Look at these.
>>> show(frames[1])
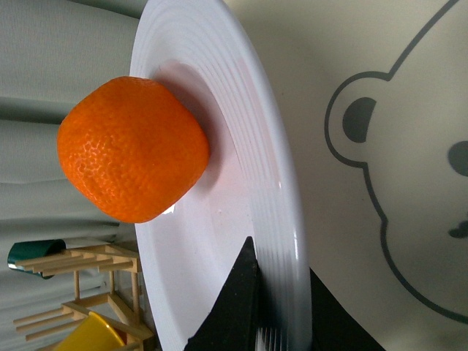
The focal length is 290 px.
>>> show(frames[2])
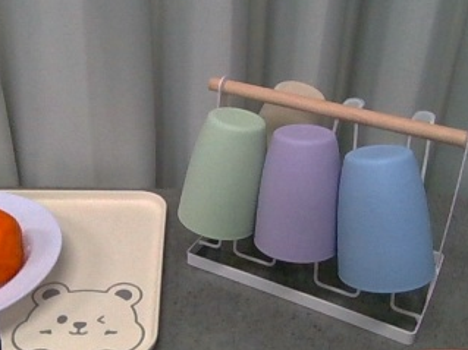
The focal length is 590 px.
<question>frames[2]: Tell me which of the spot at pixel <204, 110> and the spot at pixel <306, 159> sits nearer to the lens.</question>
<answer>The spot at pixel <306, 159>.</answer>
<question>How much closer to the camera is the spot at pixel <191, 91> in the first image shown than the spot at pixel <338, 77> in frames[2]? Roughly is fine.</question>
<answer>562 mm.</answer>
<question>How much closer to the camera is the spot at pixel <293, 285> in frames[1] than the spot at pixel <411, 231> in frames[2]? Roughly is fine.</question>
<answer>406 mm.</answer>
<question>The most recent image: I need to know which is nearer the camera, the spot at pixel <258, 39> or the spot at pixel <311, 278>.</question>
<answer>The spot at pixel <311, 278>.</answer>
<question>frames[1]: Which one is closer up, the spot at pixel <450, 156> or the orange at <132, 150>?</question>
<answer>The spot at pixel <450, 156>.</answer>
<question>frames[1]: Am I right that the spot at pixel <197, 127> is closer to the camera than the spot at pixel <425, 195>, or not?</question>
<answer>No.</answer>
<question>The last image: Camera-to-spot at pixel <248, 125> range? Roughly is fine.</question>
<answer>519 mm.</answer>
